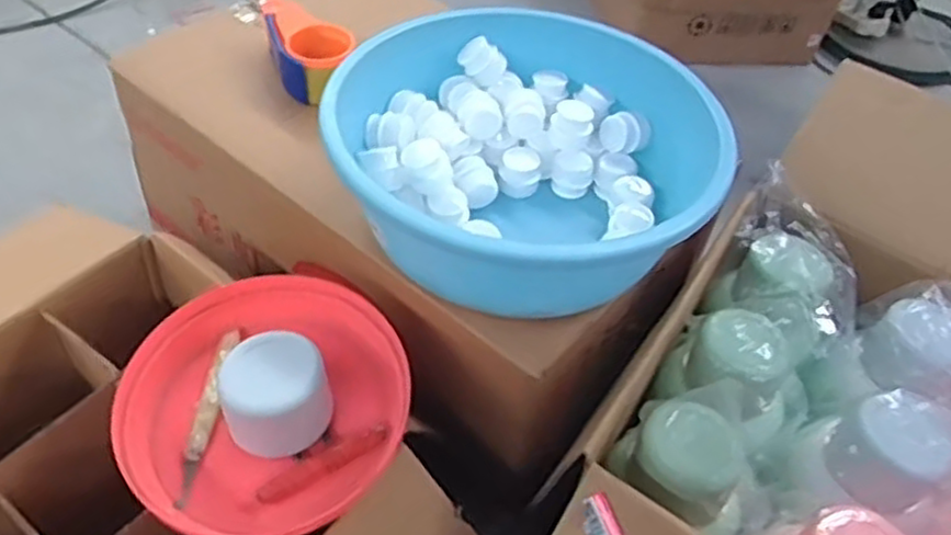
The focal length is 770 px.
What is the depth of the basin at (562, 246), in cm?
75.7
